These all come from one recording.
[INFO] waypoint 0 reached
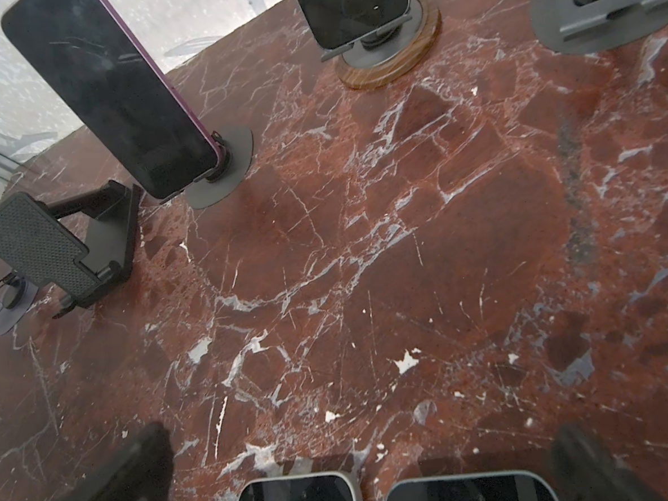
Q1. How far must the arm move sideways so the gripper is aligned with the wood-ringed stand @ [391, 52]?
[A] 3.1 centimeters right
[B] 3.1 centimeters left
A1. A

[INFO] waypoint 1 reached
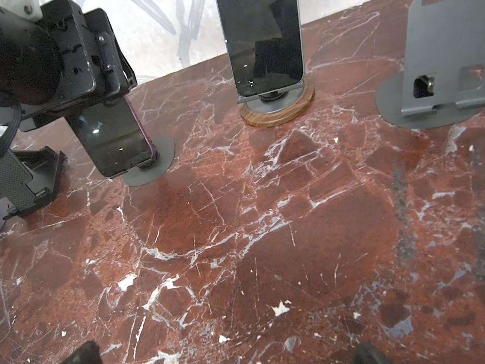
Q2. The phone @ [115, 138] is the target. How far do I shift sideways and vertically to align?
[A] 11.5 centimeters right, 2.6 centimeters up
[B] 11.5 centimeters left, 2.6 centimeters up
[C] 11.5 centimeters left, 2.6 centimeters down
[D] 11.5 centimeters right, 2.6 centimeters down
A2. B

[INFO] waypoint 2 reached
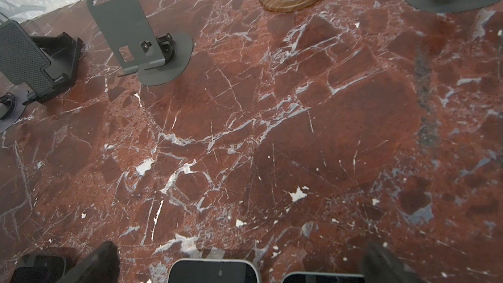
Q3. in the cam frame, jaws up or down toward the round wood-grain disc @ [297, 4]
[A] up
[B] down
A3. A

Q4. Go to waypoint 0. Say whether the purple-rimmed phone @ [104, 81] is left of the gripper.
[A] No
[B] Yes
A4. B

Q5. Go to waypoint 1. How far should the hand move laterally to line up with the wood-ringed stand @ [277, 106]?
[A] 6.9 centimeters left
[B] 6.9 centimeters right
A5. B

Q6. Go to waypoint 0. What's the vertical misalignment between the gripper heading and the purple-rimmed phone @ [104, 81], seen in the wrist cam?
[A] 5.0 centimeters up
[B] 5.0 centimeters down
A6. A

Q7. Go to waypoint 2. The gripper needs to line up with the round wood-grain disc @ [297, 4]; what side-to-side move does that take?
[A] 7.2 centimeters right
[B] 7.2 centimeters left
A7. A

